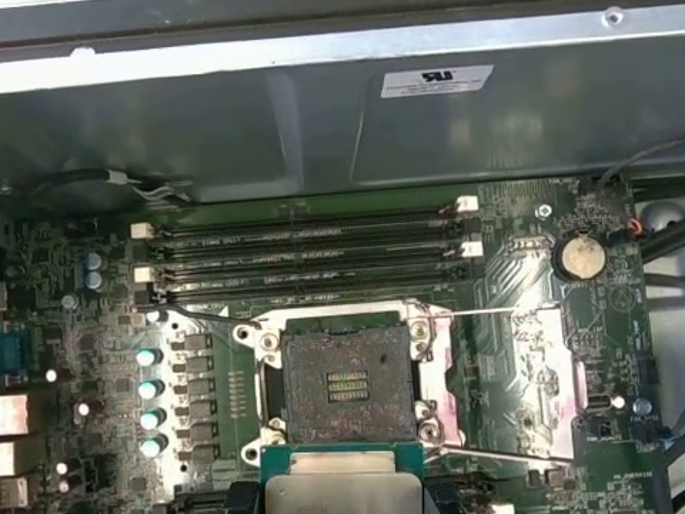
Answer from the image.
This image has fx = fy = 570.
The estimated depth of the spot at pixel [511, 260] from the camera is 0.272 m.
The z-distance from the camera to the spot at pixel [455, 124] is 0.203 m.
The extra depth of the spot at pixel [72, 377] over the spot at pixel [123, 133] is 0.076 m.
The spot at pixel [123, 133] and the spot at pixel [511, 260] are 0.181 m apart.
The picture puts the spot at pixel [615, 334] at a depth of 0.270 m.
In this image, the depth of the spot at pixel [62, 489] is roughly 0.238 m.
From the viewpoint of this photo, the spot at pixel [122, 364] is 0.258 m away.
